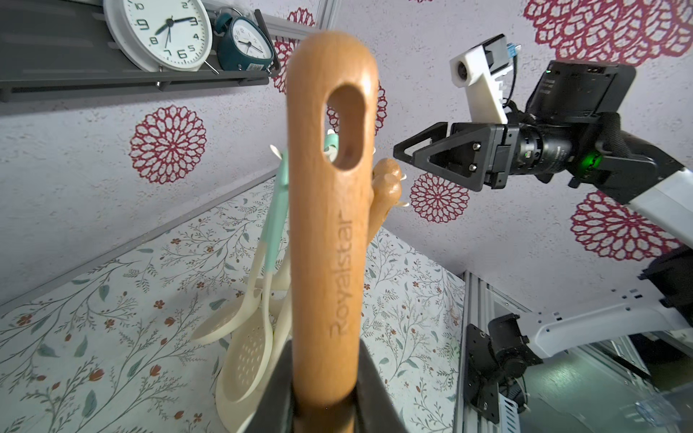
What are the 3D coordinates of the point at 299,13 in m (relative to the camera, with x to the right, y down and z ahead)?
(-0.074, -0.472, 0.607)

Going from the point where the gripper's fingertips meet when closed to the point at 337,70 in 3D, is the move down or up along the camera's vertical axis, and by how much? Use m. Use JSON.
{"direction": "up", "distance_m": 0.075}

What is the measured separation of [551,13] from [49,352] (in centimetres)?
105.5

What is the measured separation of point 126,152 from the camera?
1.439 feet

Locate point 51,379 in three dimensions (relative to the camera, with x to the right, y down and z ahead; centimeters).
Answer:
(-38.9, 21.7, 33.7)

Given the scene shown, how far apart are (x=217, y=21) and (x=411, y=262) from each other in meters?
0.704

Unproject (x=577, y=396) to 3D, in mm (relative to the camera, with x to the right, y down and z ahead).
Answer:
(603, 412, 587)

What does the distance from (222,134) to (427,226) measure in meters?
0.676

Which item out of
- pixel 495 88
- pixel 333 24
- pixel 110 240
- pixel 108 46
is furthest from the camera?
pixel 333 24

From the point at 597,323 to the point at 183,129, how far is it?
0.830 metres

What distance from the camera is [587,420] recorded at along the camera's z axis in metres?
0.549

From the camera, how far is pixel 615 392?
2.062 feet

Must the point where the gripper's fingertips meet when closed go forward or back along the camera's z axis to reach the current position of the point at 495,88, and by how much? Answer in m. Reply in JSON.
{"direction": "forward", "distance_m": 0.164}

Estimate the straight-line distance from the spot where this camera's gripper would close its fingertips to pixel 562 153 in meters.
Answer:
0.321

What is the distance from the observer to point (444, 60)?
2.015ft

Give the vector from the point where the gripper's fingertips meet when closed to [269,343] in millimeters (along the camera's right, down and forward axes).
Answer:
(-68, 87, 181)

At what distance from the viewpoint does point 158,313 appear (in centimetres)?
43.7

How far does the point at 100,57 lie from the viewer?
0.922 feet

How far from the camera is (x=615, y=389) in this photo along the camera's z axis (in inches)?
25.00

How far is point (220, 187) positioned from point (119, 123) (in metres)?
0.292

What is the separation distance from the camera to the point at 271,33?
54.9 centimetres

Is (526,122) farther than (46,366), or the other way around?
(46,366)

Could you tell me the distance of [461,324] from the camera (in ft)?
2.064

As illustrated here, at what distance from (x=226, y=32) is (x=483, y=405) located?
81.1cm

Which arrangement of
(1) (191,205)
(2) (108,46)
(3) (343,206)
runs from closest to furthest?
(3) (343,206) → (2) (108,46) → (1) (191,205)

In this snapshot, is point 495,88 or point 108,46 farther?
point 108,46

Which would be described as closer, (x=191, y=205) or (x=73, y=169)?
(x=73, y=169)
